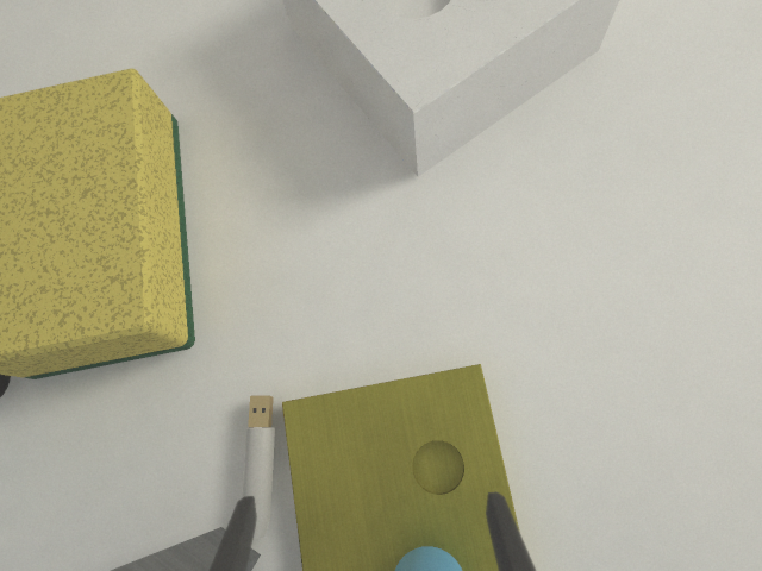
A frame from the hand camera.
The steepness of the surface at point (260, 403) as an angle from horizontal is 0 degrees.
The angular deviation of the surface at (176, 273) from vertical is 1 degree.
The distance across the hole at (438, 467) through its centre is 0.02 m.
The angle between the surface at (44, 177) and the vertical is 90 degrees.
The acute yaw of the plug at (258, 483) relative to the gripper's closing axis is 89 degrees.
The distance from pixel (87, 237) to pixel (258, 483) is 0.11 m.
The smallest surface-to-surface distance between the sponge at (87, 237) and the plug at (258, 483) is 0.04 m.
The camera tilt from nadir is 17 degrees.
